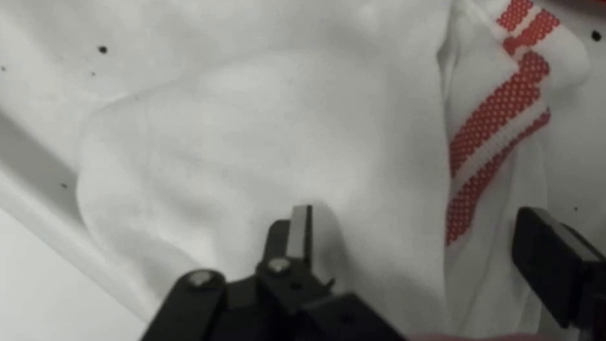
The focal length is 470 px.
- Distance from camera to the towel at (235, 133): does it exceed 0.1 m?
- Yes
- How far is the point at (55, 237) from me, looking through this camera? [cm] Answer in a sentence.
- In this image, the depth of the point at (55, 237) is roughly 17.6 cm.
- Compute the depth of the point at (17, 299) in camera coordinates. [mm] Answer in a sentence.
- The point at (17, 299) lies at roughly 197 mm from the camera.
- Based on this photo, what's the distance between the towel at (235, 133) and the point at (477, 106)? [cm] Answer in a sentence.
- The Euclidean distance from the towel at (235, 133) to the point at (477, 106) measures 8.1 cm.
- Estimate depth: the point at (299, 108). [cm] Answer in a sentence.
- Seen from the camera, the point at (299, 108) lies at a depth of 16.2 cm.
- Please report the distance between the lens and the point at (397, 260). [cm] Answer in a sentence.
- The range from the camera to the point at (397, 260) is 14.3 cm.
